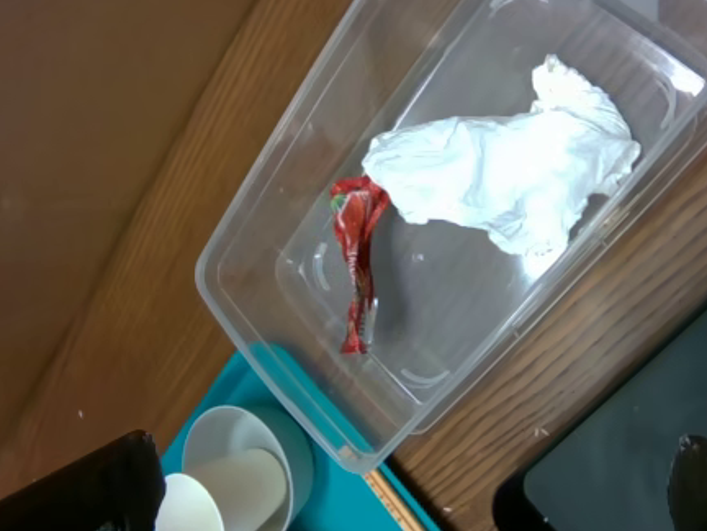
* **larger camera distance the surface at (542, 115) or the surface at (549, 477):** the surface at (549, 477)
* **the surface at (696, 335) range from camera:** 12 in
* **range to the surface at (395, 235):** 16 in
